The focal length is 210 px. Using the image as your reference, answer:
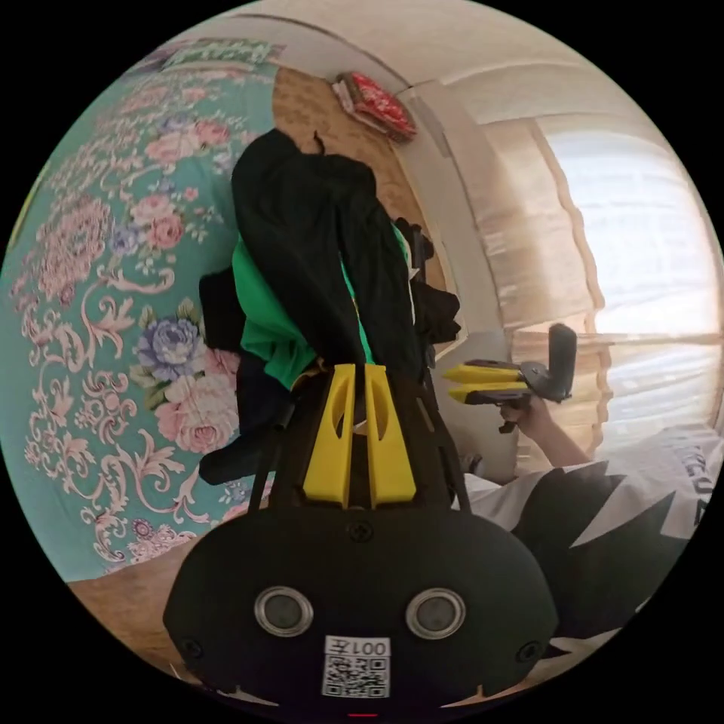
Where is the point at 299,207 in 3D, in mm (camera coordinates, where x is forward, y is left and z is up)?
(369, 142, 347)

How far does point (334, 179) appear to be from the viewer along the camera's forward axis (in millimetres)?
446

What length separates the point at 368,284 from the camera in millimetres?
501

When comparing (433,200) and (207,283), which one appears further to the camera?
(433,200)

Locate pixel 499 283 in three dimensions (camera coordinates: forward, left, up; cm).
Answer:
(92.8, -70.0, 43.7)

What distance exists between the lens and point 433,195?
92.4 cm

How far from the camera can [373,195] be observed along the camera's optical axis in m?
0.583

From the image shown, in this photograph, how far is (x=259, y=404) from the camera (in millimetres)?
335

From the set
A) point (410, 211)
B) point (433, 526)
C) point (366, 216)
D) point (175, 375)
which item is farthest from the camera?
point (410, 211)

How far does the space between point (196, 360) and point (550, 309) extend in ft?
4.481

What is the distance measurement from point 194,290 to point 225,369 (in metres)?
0.148

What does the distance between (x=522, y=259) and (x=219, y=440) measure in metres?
1.339

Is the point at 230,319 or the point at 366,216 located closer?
the point at 230,319

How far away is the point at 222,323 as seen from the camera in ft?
0.986

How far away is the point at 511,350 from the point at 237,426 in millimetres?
1319

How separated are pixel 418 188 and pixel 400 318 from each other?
97.8cm

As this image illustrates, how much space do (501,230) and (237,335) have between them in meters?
1.226

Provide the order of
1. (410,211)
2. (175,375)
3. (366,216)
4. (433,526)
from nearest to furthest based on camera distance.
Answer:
1. (433,526)
2. (175,375)
3. (366,216)
4. (410,211)

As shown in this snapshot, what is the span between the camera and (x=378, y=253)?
0.538 metres

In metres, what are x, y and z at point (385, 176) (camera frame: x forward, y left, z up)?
(0.725, -0.091, 0.860)

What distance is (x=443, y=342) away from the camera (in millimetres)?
906

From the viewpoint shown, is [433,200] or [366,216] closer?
[366,216]

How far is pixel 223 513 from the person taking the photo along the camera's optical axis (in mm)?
267
